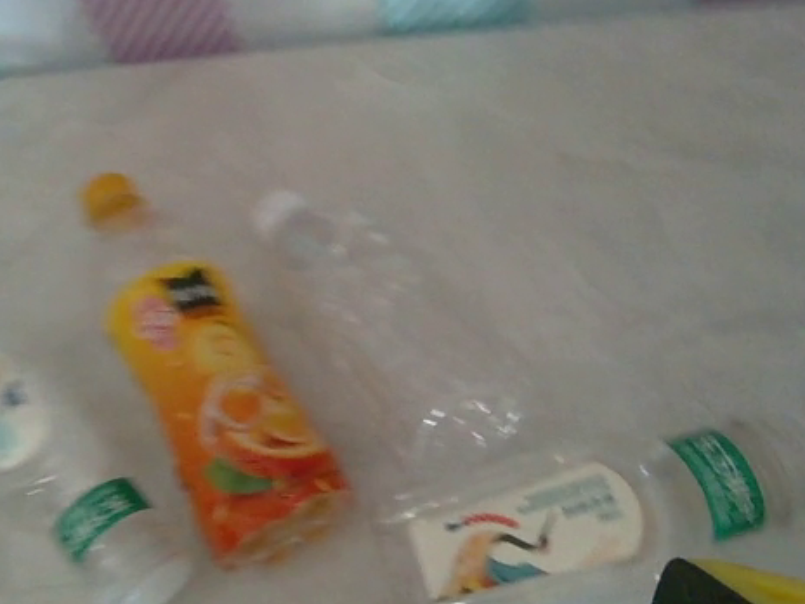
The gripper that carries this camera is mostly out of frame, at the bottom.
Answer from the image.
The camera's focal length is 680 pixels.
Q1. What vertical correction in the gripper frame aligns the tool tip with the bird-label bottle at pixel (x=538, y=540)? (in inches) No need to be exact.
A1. The gripper should go 4 inches down.

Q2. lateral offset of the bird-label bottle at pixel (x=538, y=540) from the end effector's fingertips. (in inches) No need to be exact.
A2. Something like 3 inches to the right.

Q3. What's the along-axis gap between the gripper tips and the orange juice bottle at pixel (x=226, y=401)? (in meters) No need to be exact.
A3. About 0.16 meters along the axis.

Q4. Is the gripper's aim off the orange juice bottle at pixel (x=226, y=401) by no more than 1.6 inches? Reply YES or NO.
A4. NO

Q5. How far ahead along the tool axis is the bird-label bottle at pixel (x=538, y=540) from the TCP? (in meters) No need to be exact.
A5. Around 0.11 meters forward.

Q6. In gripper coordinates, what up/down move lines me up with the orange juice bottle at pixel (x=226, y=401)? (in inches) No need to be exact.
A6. It's 3 inches down.

